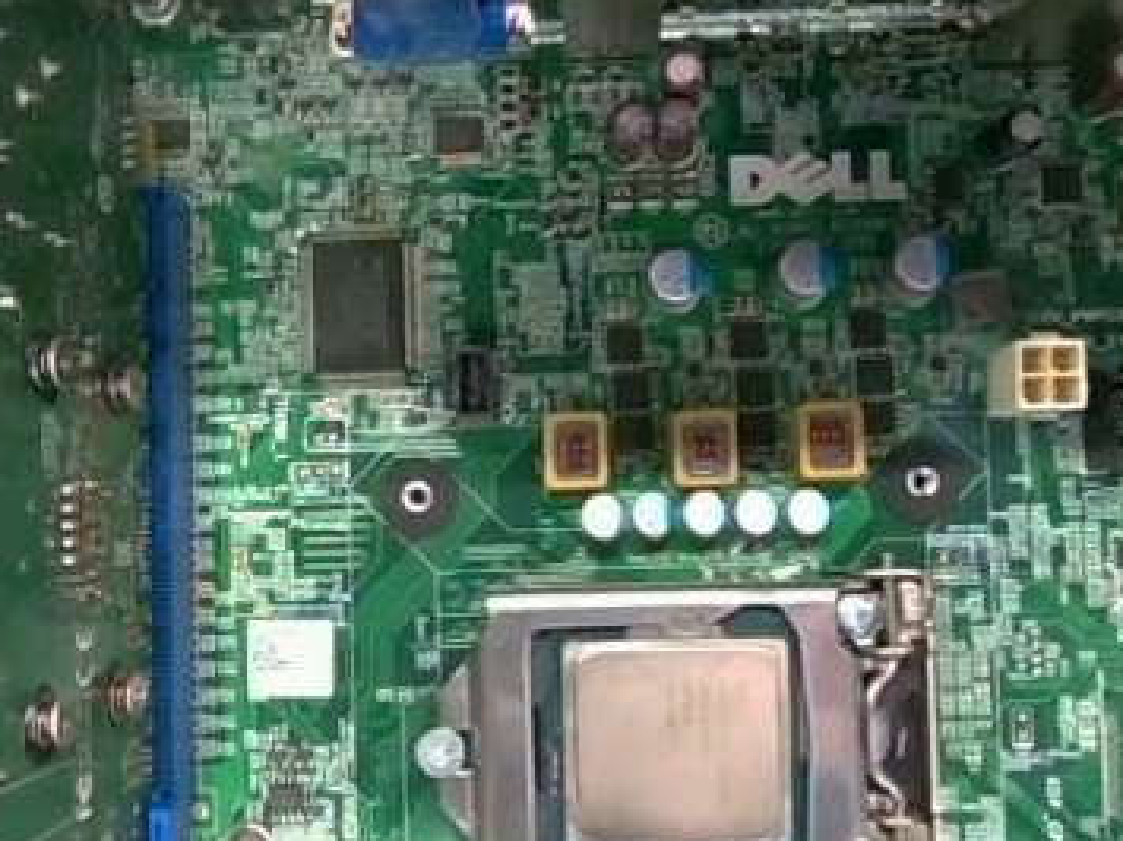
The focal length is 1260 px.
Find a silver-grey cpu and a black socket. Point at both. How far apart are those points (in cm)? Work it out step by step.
Silver-grey cpu: pixel (681, 744), depth ~ 18.0 cm
Black socket: pixel (526, 750), depth ~ 18.3 cm
Gap across the image ~ 2.2 cm
Depth gap = 18.3 - 18.0 = 0.3 cm
Straight-line distance = sqrt(gap across the image**2 + depth gap**2) = sqrt(2.2**2 + 0.3**2) = 2.2 cm
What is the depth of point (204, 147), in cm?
19.3
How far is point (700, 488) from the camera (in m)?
0.183
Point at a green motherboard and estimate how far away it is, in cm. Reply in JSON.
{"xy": [469, 320], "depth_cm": 19.0}
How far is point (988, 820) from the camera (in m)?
0.183
